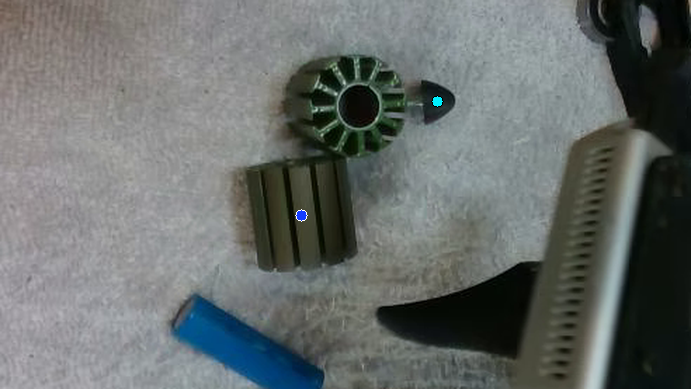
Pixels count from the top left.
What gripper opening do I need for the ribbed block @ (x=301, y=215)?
3.8 centimetres.
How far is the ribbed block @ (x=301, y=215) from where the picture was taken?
32.5 centimetres.
